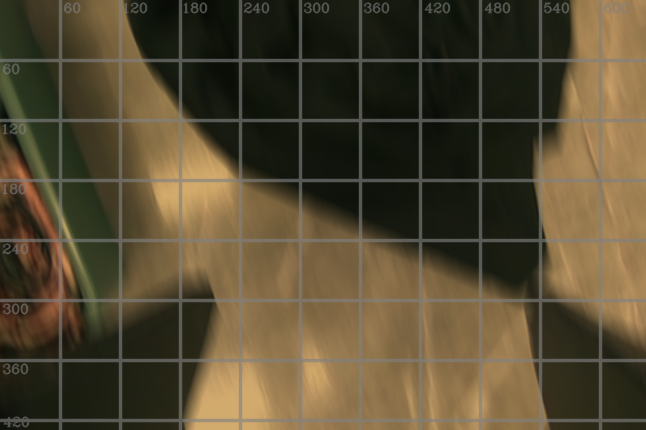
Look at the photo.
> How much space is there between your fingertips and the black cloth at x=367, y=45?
139 mm
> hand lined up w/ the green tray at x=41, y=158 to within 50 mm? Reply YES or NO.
NO
